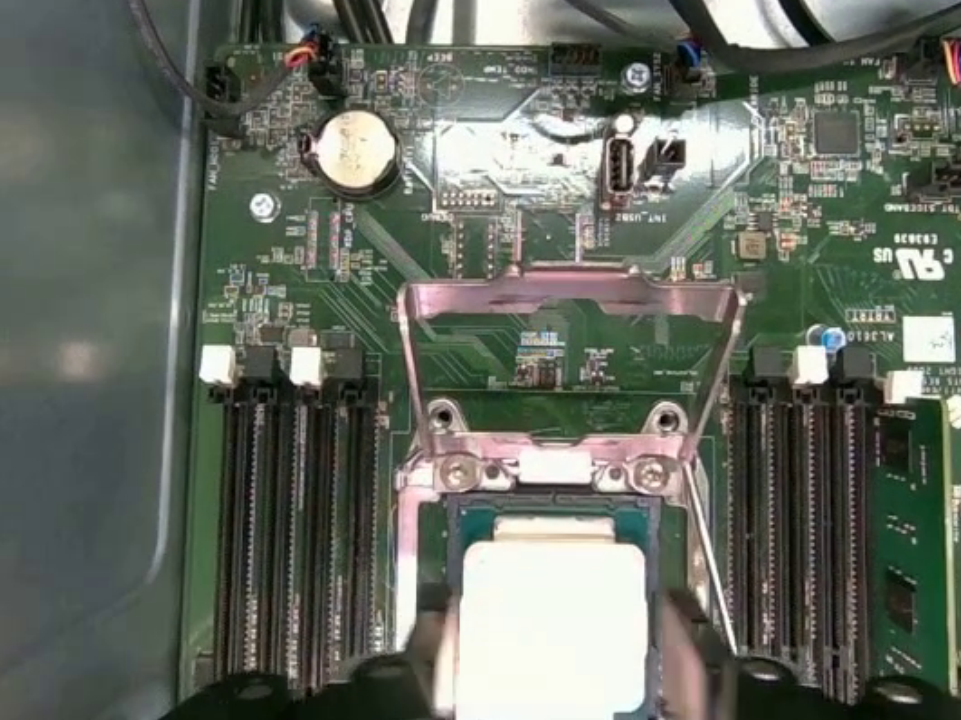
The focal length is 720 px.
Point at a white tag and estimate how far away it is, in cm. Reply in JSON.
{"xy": [925, 339], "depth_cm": 17.9}
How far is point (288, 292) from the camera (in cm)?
18.1
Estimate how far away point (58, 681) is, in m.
0.132
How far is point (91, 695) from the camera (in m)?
0.143
